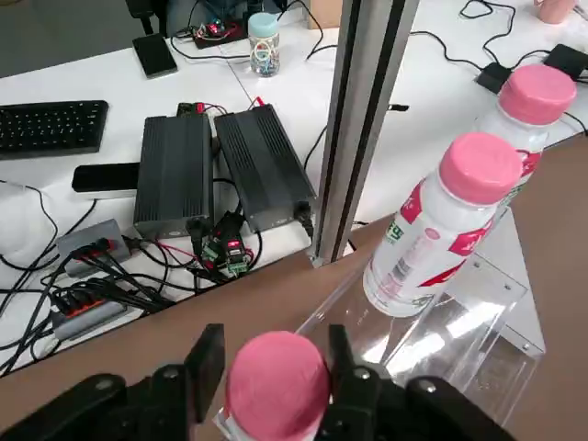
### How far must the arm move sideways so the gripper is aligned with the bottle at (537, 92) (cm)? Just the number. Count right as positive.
15.6

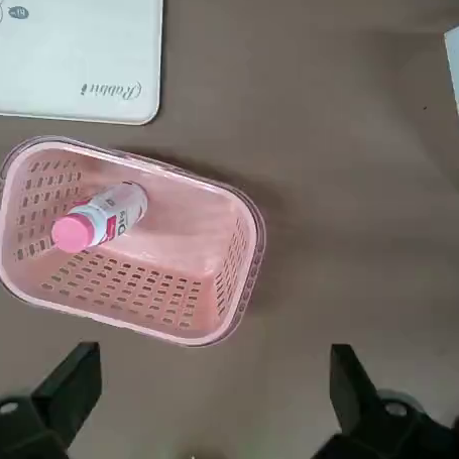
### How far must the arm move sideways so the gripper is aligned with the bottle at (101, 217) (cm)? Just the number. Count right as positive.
-14.6

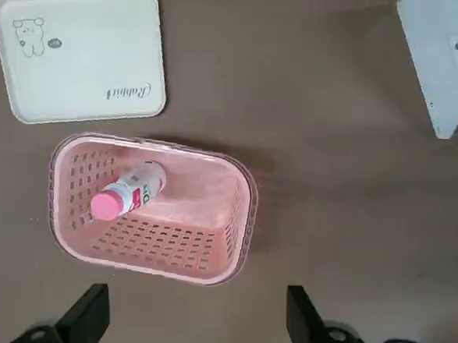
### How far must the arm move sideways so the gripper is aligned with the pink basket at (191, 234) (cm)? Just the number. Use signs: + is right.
-4.6

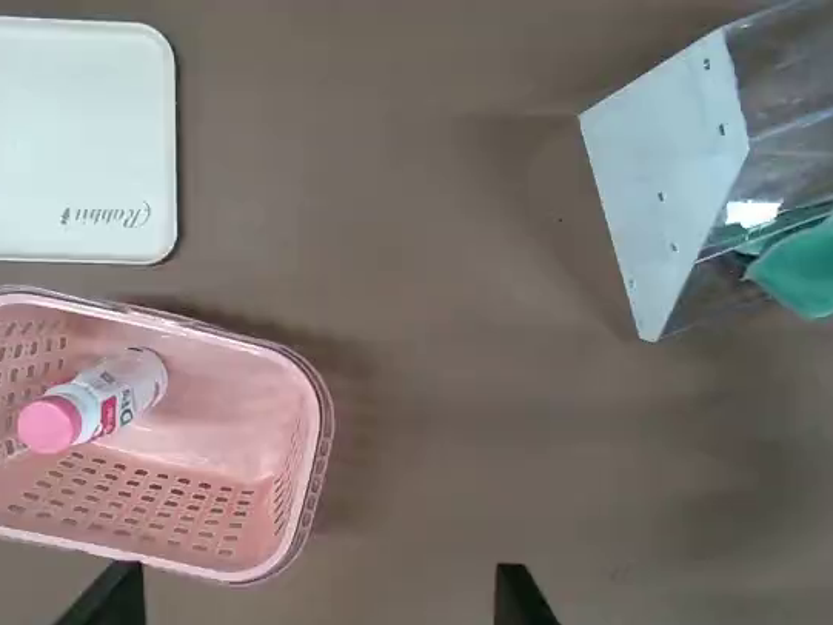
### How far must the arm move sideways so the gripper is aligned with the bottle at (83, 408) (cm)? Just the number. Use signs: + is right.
-19.3

